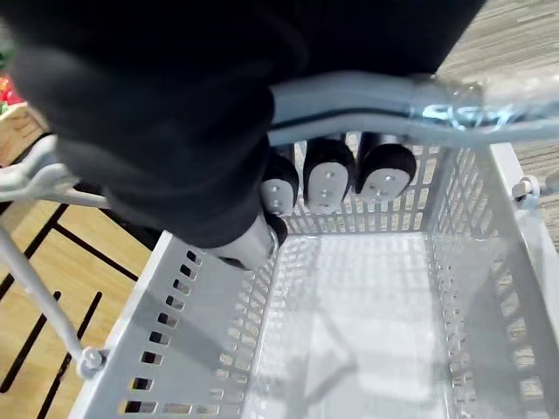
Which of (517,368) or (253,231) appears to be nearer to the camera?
(253,231)

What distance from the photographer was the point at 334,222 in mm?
363

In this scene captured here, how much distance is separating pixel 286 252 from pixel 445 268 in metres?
0.198

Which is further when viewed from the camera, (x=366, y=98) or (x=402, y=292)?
(x=402, y=292)

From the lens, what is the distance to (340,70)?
62 mm

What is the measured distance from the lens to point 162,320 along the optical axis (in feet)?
0.686

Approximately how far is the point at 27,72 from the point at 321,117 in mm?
57

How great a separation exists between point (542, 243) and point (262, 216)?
13.0 cm

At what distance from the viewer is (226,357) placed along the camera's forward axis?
0.282 metres

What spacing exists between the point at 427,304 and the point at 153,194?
1.081 ft

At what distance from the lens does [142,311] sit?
0.194 m

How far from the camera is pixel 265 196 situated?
0.098 metres

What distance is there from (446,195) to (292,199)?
0.227m

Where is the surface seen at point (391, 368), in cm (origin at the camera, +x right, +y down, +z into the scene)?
(12.6, 15.8, 27.9)

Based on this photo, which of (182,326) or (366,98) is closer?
(366,98)

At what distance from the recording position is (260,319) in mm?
346

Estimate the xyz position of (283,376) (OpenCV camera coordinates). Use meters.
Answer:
(0.013, 0.184, 0.309)

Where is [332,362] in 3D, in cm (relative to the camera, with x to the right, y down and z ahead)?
(6.8, 16.3, 30.0)

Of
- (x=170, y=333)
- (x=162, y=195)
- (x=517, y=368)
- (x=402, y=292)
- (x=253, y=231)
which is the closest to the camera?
(x=162, y=195)

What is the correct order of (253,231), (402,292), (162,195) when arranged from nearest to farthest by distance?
(162,195) → (253,231) → (402,292)

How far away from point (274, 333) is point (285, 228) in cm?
25.8

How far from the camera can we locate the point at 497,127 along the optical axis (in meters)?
0.062

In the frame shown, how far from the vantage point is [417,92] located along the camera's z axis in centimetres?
6.2
